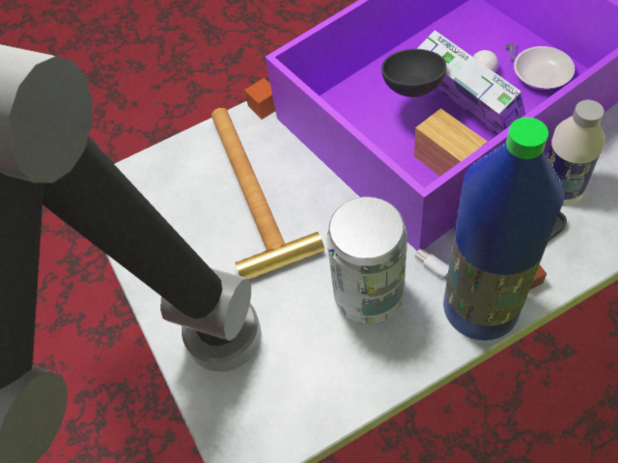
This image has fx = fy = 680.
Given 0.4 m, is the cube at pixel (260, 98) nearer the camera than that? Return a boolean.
false
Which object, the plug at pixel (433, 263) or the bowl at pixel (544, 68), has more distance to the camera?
bowl
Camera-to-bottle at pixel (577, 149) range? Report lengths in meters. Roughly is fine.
0.78
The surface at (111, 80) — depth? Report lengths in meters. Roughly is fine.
2.00
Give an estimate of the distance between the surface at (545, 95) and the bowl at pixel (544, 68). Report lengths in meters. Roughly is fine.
0.05
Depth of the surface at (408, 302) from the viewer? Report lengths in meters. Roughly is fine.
0.81
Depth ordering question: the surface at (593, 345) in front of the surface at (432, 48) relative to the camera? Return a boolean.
false
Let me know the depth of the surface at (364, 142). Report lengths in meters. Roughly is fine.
0.80
